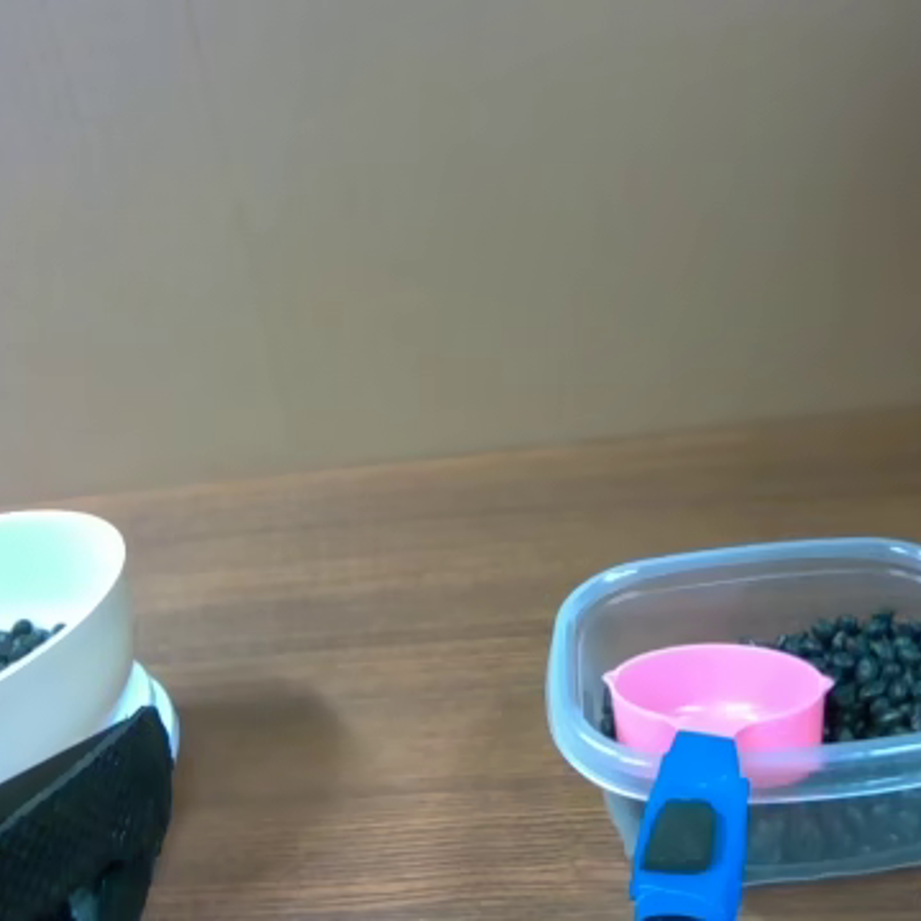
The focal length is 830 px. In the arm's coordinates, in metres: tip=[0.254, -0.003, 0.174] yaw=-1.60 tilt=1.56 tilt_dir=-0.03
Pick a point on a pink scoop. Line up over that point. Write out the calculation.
Pink scoop: at (722, 689)
Spot straight below the gripper: below the image
Error right in the image ≈ 0.040 m
Error up in the image ≈ 0.179 m
Image right, in the arm's axes = (cos(yaw), sin(yaw)) = (cos(-1.60), sin(-1.60)) = (-0.029, -1.000)
Image up, in the arm's axes = (-sin(yaw), cos(yaw)) = (1.000, -0.029)
Move = error right × image right + error up × image up = 0.040 × (-0.029, -1.000) + 0.179 × (1.000, -0.029) = (0.178, -0.045) m
Goal = tip + move = (0.254, -0.003) + (0.178, -0.045) = (0.432, -0.048) m
Distance to move = √(0.178² + (-0.045)²) = 0.184 m
Lined up already (within 0.02 m)? 0.184 ≥ 0.02, so no
